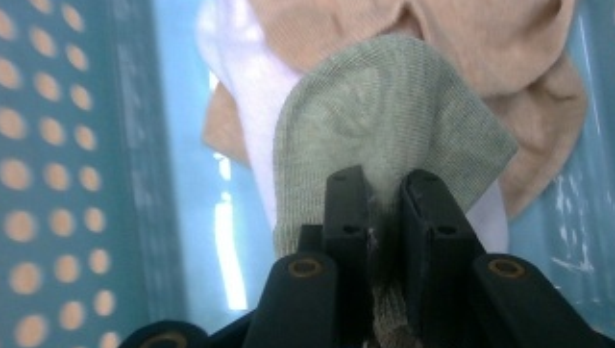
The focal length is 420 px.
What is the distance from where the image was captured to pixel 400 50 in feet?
0.322

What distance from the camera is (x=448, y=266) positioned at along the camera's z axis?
74mm

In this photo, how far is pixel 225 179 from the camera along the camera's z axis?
17.2 centimetres

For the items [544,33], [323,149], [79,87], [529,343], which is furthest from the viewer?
[79,87]

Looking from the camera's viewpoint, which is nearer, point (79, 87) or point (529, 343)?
point (529, 343)

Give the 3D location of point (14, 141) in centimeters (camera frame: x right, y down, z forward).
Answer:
(-8.5, -0.9, 12.8)

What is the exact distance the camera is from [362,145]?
110 millimetres

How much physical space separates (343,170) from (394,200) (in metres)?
0.016

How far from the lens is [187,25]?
0.583 feet

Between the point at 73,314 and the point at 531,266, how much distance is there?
13.7cm

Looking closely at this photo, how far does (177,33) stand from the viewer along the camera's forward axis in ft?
0.585

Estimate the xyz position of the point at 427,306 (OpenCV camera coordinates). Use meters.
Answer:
(0.023, 0.025, 0.076)

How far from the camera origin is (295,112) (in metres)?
0.116

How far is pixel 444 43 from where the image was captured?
0.136m

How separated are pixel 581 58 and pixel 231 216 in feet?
0.486

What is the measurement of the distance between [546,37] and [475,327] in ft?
0.372

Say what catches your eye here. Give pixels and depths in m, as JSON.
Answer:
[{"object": "green knit sock", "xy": [383, 114], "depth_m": 0.104}]

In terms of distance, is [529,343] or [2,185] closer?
[529,343]
